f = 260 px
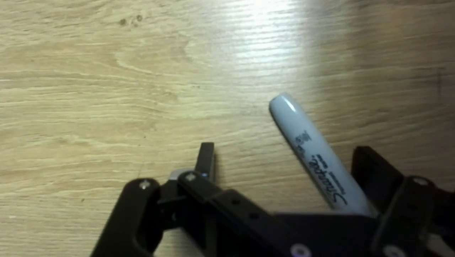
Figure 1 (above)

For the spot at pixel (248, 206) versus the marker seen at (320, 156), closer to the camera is the spot at pixel (248, 206).
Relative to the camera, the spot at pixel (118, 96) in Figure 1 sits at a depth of 7 in.
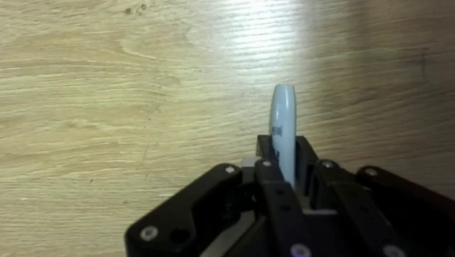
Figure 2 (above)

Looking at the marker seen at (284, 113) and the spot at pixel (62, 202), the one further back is the spot at pixel (62, 202).
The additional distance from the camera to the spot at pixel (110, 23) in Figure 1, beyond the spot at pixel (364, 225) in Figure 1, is 3 in.
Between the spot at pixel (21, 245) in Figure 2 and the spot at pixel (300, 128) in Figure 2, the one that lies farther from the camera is the spot at pixel (21, 245) in Figure 2.
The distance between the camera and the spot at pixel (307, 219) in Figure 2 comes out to 4 in.
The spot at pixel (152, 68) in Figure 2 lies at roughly 7 in from the camera.
